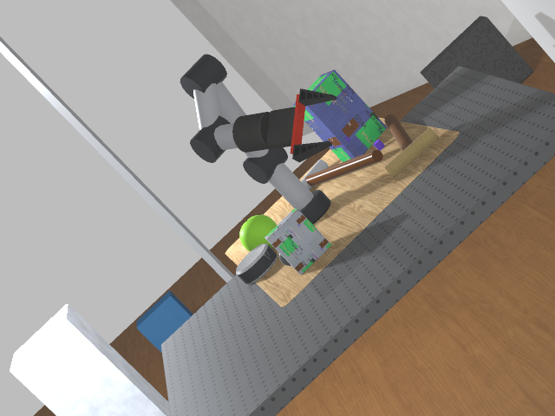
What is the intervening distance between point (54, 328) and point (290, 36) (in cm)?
354.6

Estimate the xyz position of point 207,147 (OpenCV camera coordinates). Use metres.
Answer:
(-0.128, -0.111, 2.422)

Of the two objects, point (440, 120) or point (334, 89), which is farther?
point (334, 89)

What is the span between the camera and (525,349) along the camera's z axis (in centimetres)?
350.1

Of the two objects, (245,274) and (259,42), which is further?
(259,42)

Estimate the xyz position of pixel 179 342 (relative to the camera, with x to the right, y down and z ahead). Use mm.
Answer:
(-197, 269, 2636)

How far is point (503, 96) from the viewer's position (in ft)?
7.583

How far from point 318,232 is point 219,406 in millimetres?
395

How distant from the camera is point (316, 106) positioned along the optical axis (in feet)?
8.789

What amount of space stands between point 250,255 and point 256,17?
179.89 inches

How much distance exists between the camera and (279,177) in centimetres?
256.4

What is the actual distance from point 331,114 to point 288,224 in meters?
0.410

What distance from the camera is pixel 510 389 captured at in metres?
3.389

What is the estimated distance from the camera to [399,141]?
248.8cm

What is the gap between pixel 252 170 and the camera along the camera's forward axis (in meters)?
2.565

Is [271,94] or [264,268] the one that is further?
[271,94]

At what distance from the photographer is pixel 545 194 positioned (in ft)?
13.888
